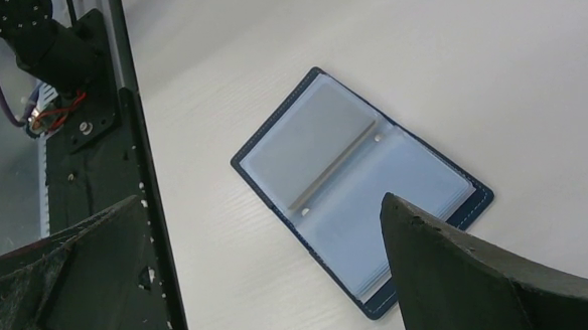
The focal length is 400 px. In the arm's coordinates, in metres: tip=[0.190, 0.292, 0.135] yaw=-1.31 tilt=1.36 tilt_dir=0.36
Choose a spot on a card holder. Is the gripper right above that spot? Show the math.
Card holder: pixel (324, 161)
Where the gripper would land: (345, 261)
Offset right in the image ~ -0.009 m
Offset up in the image ~ 0.069 m
Image right, in the arm's axes = (cos(yaw), sin(yaw)) = (cos(-1.31), sin(-1.31)) = (0.258, -0.966)
Image up, in the arm's axes = (-sin(yaw), cos(yaw)) = (0.966, 0.258)
Move = offset right * image right + offset up * image up = -0.009 * (0.258, -0.966) + 0.069 * (0.966, 0.258) = (0.064, 0.026) m
New position = tip + move = (0.190, 0.292) + (0.064, 0.026) = (0.254, 0.318) m
Distance to move = sqrt(0.064**2 + 0.026**2) = 0.069 m
Lined up (within 0.02 m)? 0.069 >= 0.02, so no
